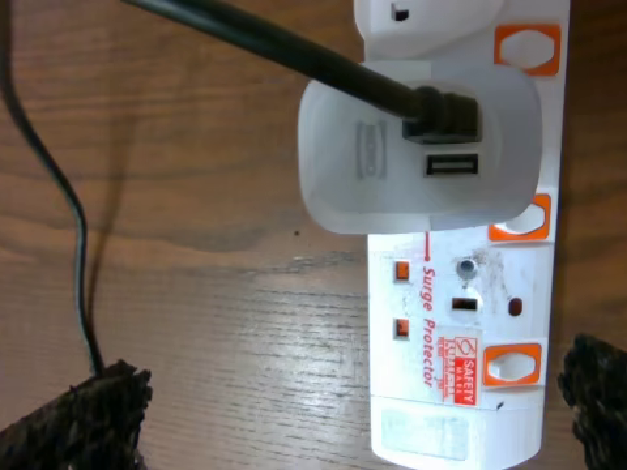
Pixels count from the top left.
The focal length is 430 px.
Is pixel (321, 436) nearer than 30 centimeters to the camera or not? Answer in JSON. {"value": true}
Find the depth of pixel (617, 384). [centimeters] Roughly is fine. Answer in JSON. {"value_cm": 7}
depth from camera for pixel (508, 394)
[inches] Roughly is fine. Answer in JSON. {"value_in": 6}
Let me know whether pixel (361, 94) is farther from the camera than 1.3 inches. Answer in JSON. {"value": true}
